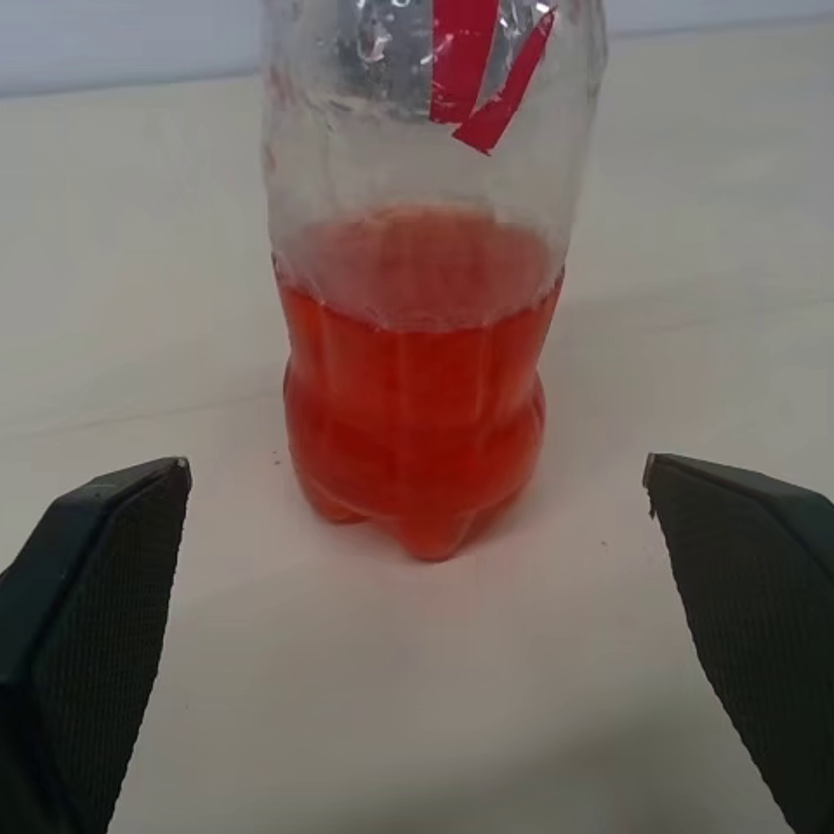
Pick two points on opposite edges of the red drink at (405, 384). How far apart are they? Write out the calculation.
Physical size ≈ 5.7 cm
Opposite edges: (285, 393), (538, 376)
Size in pixels = √((538 - 285)² + (393 - 376)²) = 254 px
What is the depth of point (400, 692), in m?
0.150
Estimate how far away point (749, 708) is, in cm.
7.7
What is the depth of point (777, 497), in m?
0.076
